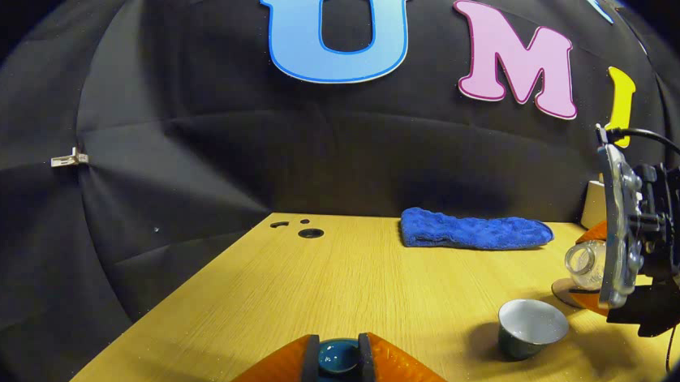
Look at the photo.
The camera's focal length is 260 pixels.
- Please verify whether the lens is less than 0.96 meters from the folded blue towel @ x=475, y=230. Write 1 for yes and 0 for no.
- 1
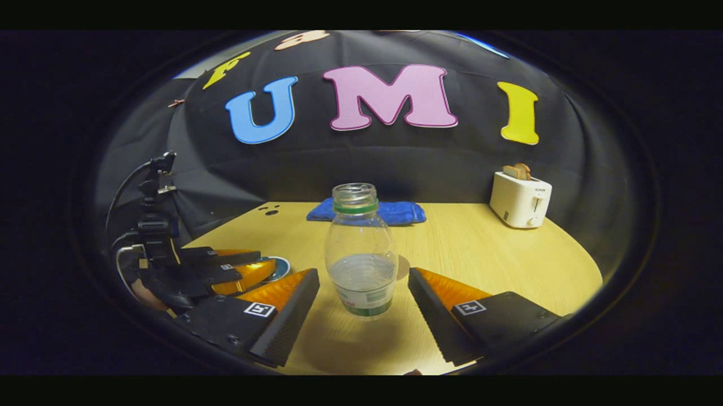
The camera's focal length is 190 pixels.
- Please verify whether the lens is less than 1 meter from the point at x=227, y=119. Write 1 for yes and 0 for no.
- 1
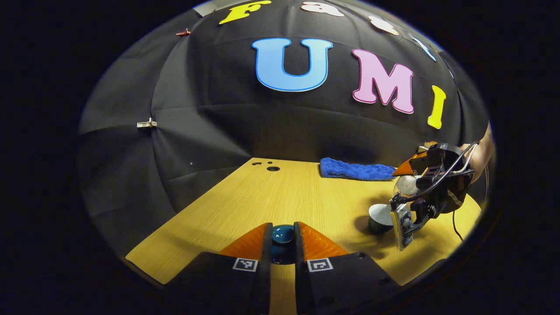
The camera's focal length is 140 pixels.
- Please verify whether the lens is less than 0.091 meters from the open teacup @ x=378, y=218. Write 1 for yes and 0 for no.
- 0
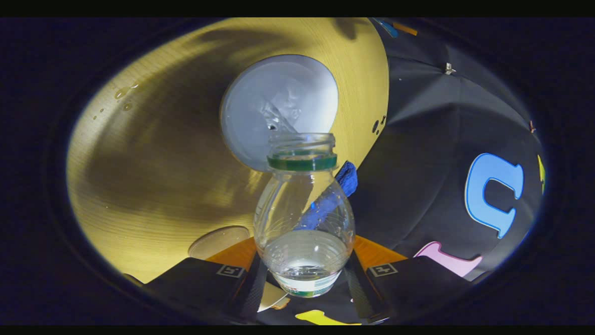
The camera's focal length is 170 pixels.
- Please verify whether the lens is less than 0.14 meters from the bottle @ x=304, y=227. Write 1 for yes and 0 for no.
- 1
